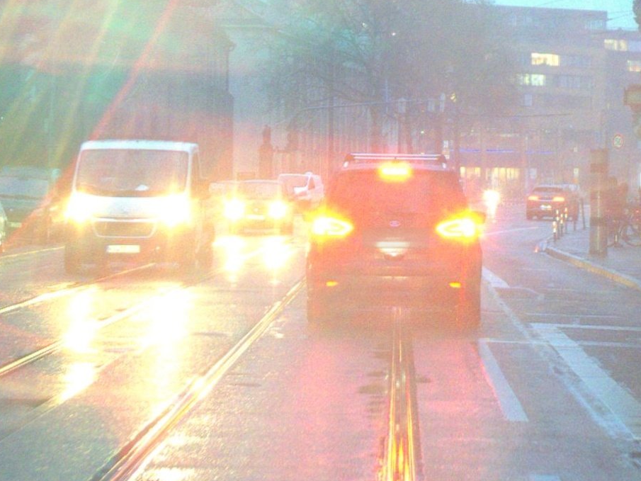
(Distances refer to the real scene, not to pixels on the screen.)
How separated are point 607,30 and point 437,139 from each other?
495 centimetres

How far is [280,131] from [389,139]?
43.7 inches

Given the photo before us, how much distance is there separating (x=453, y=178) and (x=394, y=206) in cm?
66

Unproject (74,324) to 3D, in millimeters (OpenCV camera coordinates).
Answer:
(-2496, 839, 24768)

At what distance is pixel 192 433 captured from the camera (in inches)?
573

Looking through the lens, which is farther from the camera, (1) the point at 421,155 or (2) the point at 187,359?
(1) the point at 421,155

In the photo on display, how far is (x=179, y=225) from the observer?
3854 centimetres

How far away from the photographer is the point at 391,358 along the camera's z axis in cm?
2458

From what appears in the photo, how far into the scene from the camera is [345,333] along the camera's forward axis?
2450 centimetres

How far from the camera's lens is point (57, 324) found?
24695 millimetres

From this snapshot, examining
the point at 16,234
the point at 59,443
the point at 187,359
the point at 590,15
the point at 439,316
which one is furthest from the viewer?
the point at 16,234

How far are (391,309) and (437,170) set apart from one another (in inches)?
58.0

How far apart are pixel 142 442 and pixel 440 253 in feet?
35.4

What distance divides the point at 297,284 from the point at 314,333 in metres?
0.51

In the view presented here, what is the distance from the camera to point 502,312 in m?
24.6

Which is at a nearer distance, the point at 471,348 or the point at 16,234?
the point at 471,348

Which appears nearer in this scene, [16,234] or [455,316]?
[455,316]

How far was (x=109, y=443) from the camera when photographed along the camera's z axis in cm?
1405

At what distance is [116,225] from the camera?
1515 inches

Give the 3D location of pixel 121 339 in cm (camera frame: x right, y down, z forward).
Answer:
(-183, 90, 2245)

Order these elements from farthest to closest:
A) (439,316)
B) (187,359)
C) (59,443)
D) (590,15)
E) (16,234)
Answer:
1. (16,234)
2. (590,15)
3. (439,316)
4. (187,359)
5. (59,443)

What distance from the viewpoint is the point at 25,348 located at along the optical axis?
69.6 ft

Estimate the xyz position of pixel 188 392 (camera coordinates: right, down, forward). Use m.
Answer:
(-0.94, 1.08, 17.40)
